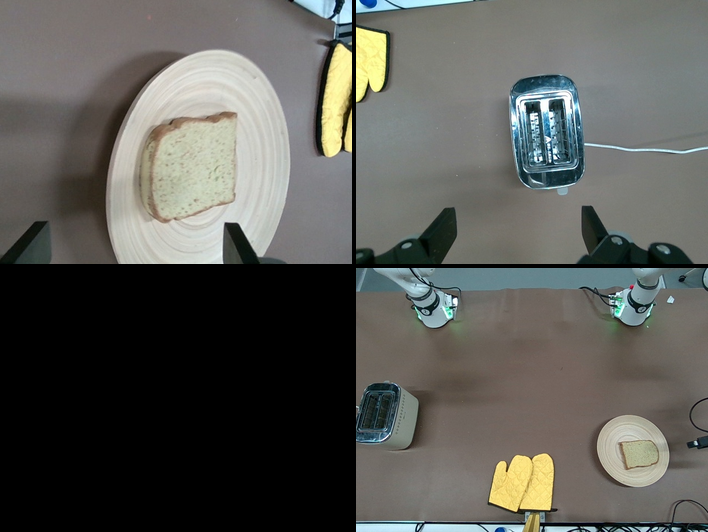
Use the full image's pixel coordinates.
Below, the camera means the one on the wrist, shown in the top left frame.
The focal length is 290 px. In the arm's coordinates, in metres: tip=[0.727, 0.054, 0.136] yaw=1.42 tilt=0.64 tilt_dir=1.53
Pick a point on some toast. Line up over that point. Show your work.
Toast: pixel (192, 165)
Where the gripper would land: (58, 194)
Offset right in the image ≈ 0.137 m
Offset up in the image ≈ 0.018 m
Image right, in the arm's axes = (cos(yaw), sin(yaw)) = (cos(1.42), sin(1.42)) = (0.150, 0.989)
Image up, in the arm's axes = (-sin(yaw), cos(yaw)) = (-0.989, 0.150)
Move = offset right × image right + offset up × image up = 0.137 × (0.150, 0.989) + 0.018 × (-0.989, 0.150) = (0.003, 0.138) m
Goal = tip + move = (0.727, 0.054) + (0.003, 0.138) = (0.730, 0.192) m
Distance to move = √(0.003² + 0.138²) = 0.138 m
Lined up before the move (within 0.02 m)? 0.138 ≥ 0.02, so no
